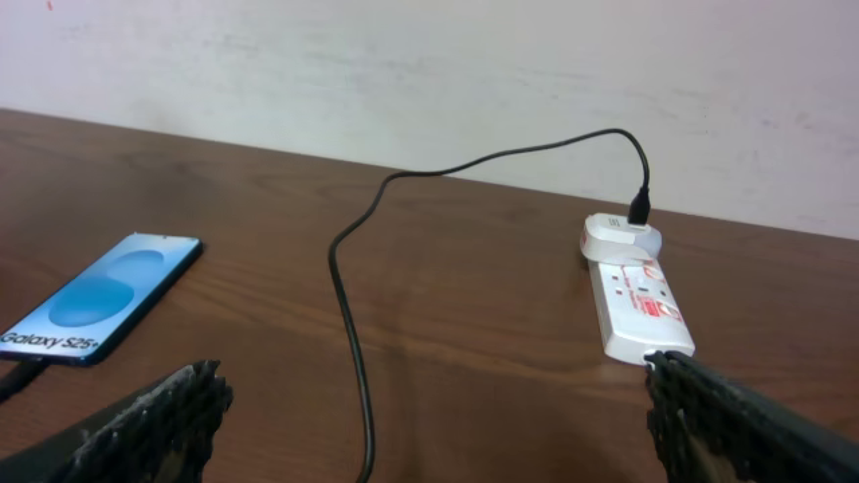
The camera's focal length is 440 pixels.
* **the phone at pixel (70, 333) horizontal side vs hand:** Left.
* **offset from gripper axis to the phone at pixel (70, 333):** Left 254 mm; down 118 mm.
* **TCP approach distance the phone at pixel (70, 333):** 179 mm.
